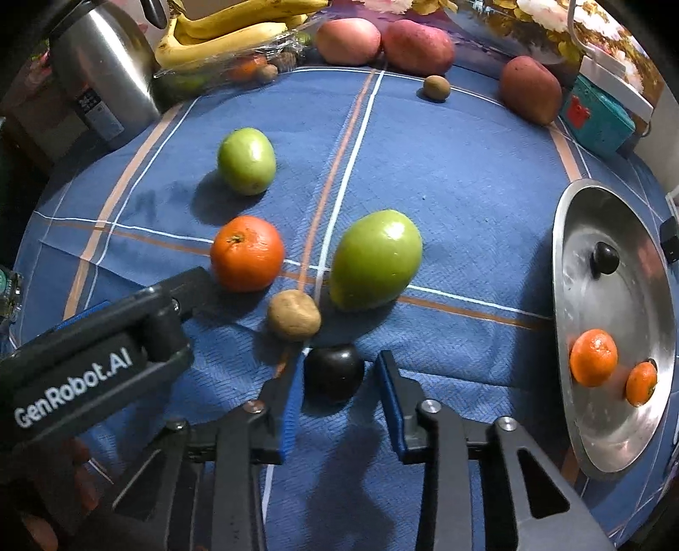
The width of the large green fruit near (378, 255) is 0.036 m.
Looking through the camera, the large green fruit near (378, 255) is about 0.108 m away.
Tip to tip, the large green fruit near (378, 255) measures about 0.051 m.
